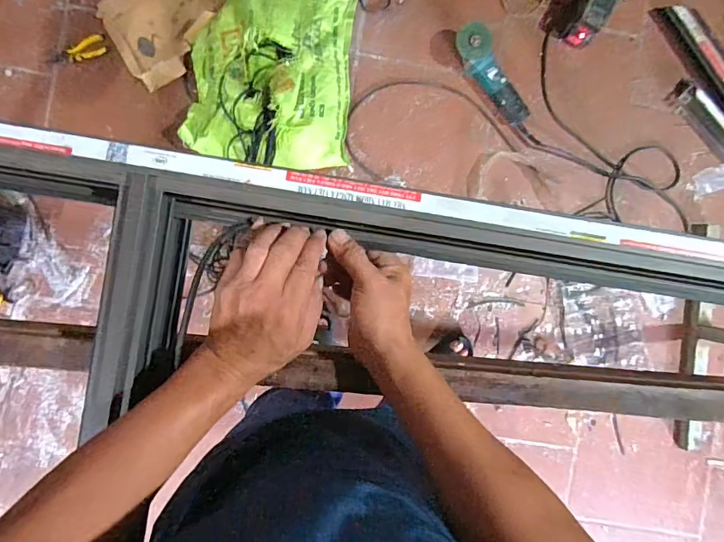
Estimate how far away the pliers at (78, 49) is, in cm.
127.4
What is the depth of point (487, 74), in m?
1.23
